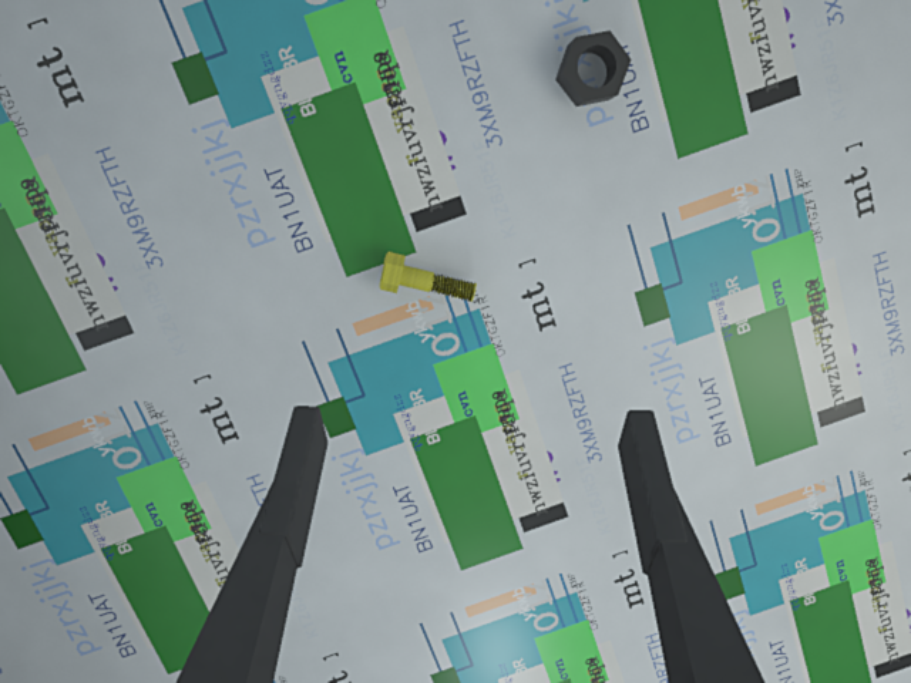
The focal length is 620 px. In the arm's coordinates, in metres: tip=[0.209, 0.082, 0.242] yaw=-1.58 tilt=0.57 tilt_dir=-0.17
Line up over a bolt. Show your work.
Bolt: pixel (422, 279)
Spot straight below the gripper: (436, 299)
Gap right in the picture ≈ -0.009 m
Gap up in the picture ≈ 0.013 m
Picture right, in the arm's axes = (cos(yaw), sin(yaw)) = (cos(-1.58), sin(-1.58)) = (-0.009, -1.000)
Picture up, in the arm's axes = (-sin(yaw), cos(yaw)) = (1.000, -0.009)
Move = gap right × picture right + gap up × picture up = -0.009 × (-0.009, -1.000) + 0.013 × (1.000, -0.009) = (0.013, 0.009) m
Goal = tip + move = (0.209, 0.082) + (0.013, 0.009) = (0.222, 0.091) m
Length of the move = √(0.013² + 0.009²) = 0.016 m
Lined up already (within 0.02 m)? 0.016 < 0.02, so yes
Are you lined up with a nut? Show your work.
Nut: pixel (608, 57)
Spot straight below the gripper: (436, 299)
Gap right in the picture ≈ 0.091 m
Gap up in the picture ≈ 0.130 m
Picture right, in the arm's axes = (cos(yaw), sin(yaw)) = (cos(-1.58), sin(-1.58)) = (-0.009, -1.000)
Picture up, in the arm's axes = (-sin(yaw), cos(yaw)) = (1.000, -0.009)
Move = gap right × picture right + gap up × picture up = 0.091 × (-0.009, -1.000) + 0.130 × (1.000, -0.009) = (0.129, -0.092) m
Goal = tip + move = (0.209, 0.082) + (0.129, -0.092) = (0.338, -0.010) m
Length of the move = √(0.129² + (-0.092)²) = 0.158 m
Lined up (within 0.02 m)? 0.158 ≥ 0.02, so no
